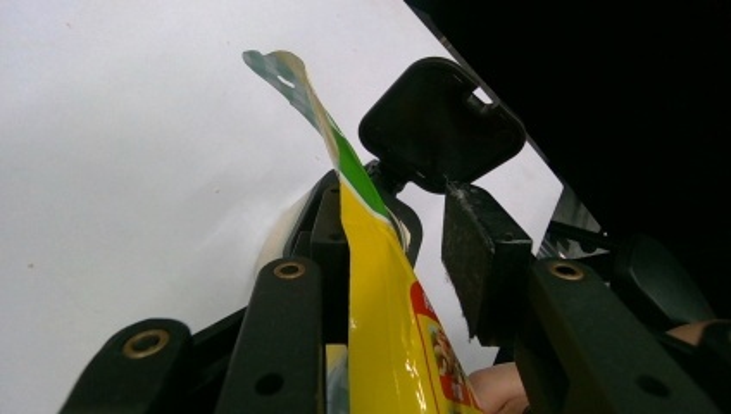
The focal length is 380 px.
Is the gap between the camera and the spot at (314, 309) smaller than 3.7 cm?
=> no
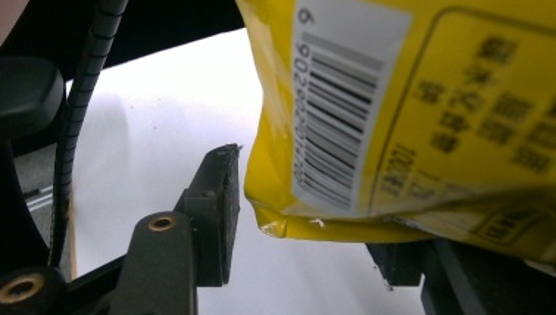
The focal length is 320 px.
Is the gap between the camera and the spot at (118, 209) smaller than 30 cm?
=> yes
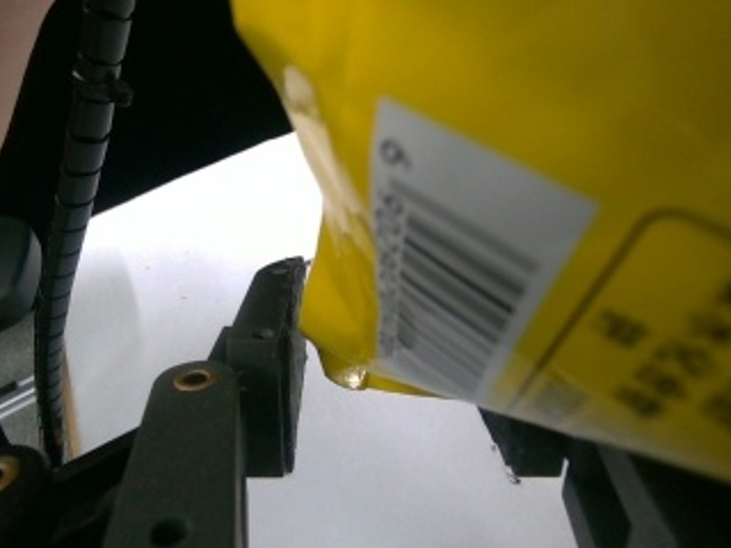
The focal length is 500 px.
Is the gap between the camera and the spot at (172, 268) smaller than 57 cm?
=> yes
